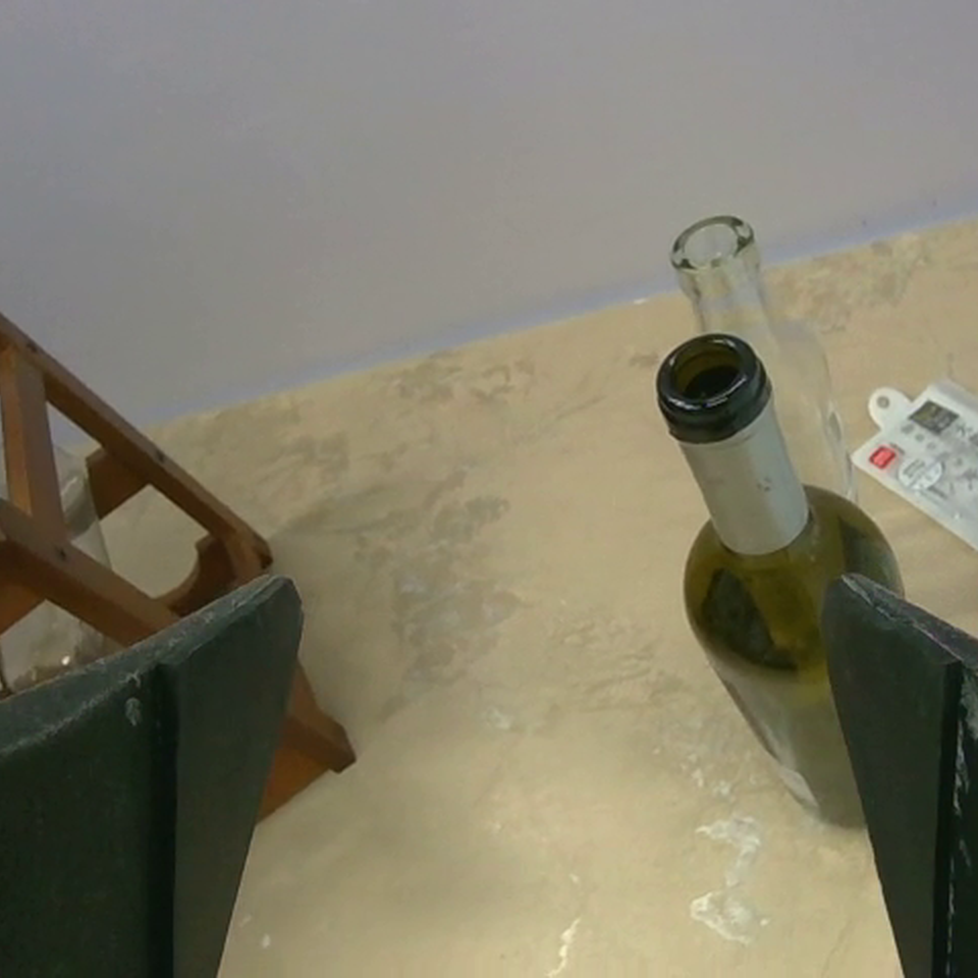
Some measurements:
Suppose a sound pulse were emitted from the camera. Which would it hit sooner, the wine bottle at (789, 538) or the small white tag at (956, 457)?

the wine bottle

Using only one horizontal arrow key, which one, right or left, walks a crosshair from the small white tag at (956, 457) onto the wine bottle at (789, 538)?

left

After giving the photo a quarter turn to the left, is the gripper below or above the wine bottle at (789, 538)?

below

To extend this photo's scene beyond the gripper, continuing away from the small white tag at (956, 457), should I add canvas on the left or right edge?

left

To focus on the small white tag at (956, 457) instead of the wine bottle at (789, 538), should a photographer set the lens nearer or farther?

farther

